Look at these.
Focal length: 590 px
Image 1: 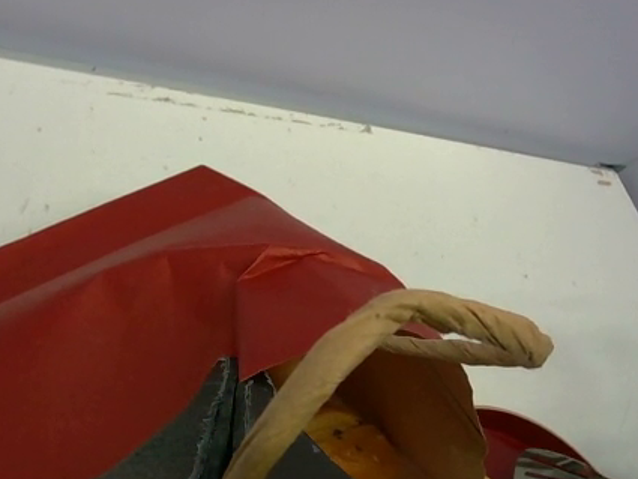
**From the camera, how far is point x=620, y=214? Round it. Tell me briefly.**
About 84 cm from the camera.

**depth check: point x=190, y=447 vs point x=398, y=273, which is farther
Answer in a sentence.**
The more distant is point x=398, y=273.

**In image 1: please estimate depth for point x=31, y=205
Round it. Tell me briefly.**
Somewhere near 43 cm.

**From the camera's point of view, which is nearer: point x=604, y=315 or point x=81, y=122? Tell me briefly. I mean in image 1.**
Point x=81, y=122, I think.

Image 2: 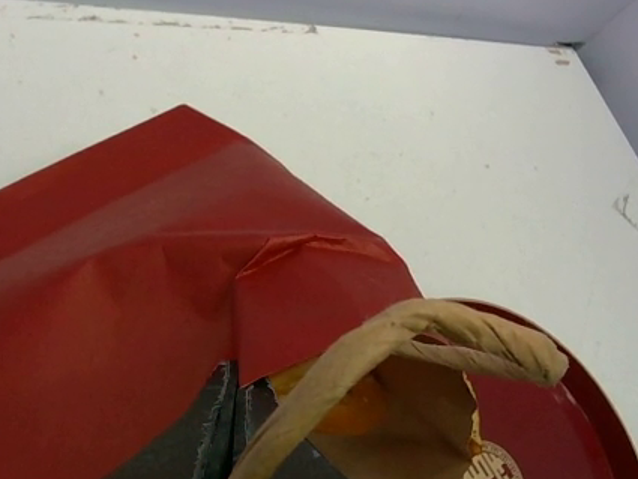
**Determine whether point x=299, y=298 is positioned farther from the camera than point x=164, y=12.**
Nope

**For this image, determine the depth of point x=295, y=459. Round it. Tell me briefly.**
Maybe 9 cm.

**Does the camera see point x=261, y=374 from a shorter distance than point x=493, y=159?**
Yep

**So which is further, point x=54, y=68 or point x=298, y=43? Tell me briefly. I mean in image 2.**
Looks like point x=298, y=43.

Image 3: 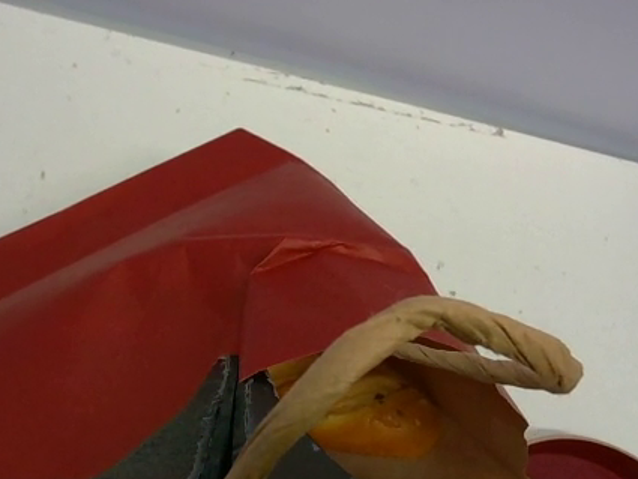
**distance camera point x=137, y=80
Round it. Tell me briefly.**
Roughly 51 cm.

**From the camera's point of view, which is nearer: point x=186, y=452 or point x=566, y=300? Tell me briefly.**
Point x=186, y=452.

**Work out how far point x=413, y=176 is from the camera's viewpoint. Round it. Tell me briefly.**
57 cm.

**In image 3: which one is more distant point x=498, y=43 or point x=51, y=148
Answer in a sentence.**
That would be point x=498, y=43.

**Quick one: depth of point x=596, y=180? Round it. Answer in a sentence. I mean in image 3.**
Point x=596, y=180 sits about 67 cm away.

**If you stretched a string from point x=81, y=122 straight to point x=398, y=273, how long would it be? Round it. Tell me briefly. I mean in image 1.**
About 32 cm.

